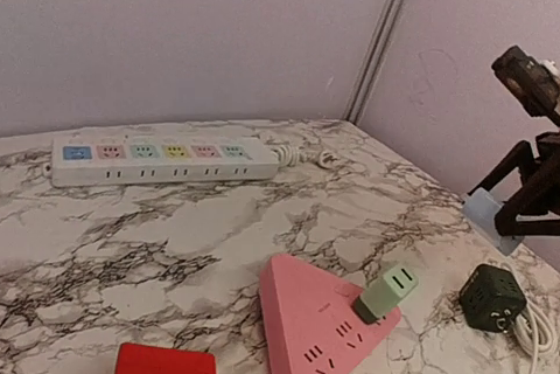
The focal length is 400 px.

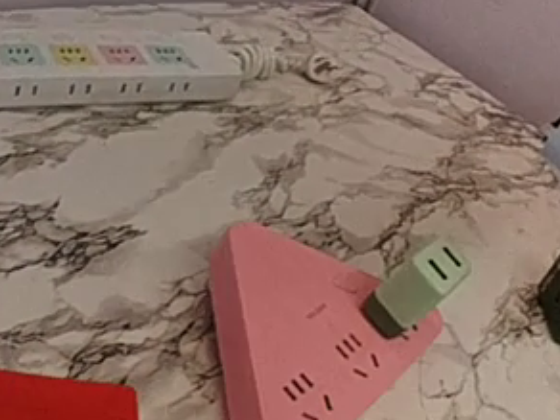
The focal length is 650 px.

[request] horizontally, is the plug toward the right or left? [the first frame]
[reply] right
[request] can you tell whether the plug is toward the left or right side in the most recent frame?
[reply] right
